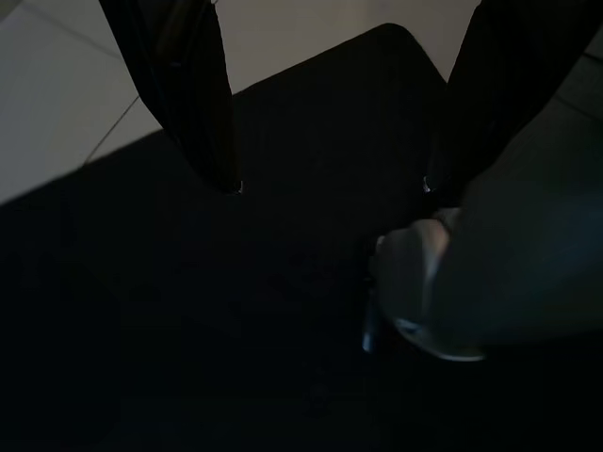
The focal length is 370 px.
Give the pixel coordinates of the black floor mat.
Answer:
(142, 312)

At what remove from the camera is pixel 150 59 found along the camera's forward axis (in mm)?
62

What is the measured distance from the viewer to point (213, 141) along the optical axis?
8.4 centimetres

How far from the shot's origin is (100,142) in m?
0.596

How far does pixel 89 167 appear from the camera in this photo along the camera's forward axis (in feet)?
1.899
